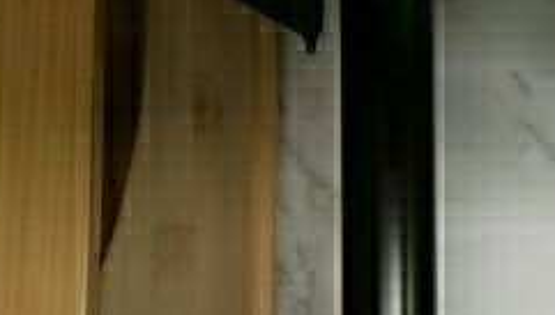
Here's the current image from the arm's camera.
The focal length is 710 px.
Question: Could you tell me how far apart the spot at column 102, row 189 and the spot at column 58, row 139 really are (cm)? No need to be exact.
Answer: 1 centimeter.

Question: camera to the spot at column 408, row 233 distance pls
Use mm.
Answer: 151 millimeters.

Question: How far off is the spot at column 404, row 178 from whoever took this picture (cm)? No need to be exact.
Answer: 15 centimeters.

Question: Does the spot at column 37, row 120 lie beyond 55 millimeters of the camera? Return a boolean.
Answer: True

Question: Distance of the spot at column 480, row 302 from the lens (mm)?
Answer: 232 millimeters.

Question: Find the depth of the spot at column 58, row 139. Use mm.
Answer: 127 millimeters.

